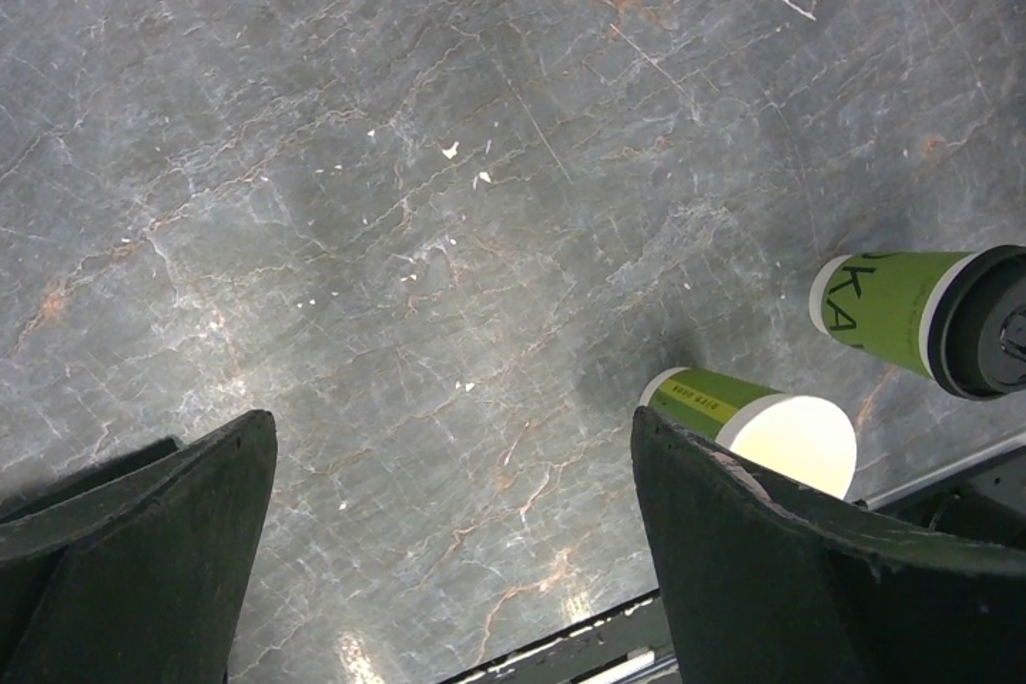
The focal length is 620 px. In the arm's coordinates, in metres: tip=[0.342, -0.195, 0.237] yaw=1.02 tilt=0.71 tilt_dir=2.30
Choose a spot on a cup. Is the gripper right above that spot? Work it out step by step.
Cup: at (783, 428)
Going straight down, the gripper lands at: (363, 301)
Gap right in the picture ≈ 0.207 m
Gap up in the picture ≈ -0.063 m
Picture right, in the arm's axes = (cos(yaw), sin(yaw)) = (cos(1.02), sin(1.02)) = (0.523, 0.852)
Picture up, in the arm's axes = (-sin(yaw), cos(yaw)) = (-0.852, 0.523)
Move = gap right × picture right + gap up × picture up = 0.207 × (0.523, 0.852) + (-0.063) × (-0.852, 0.523) = (0.162, 0.143) m
Goal = tip + move = (0.342, -0.195) + (0.162, 0.143) = (0.504, -0.052) m
Length of the move = √(0.162² + 0.143²) = 0.216 m
Lined up (within 0.02 m)? 0.216 ≥ 0.02, so no
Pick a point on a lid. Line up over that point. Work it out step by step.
Lid: at (996, 335)
Going straight down, the gripper lands at: (363, 301)
Gap right in the picture ≈ 0.327 m
Gap up in the picture ≈ -0.017 m
Picture right, in the arm's axes = (cos(yaw), sin(yaw)) = (cos(1.02), sin(1.02)) = (0.523, 0.852)
Picture up, in the arm's axes = (-sin(yaw), cos(yaw)) = (-0.852, 0.523)
Move = gap right × picture right + gap up × picture up = 0.327 × (0.523, 0.852) + (-0.017) × (-0.852, 0.523) = (0.186, 0.270) m
Goal = tip + move = (0.342, -0.195) + (0.186, 0.270) = (0.528, 0.075) m
Length of the move = √(0.186² + 0.270²) = 0.328 m
Lined up already (within 0.02 m)? 0.328 ≥ 0.02, so no
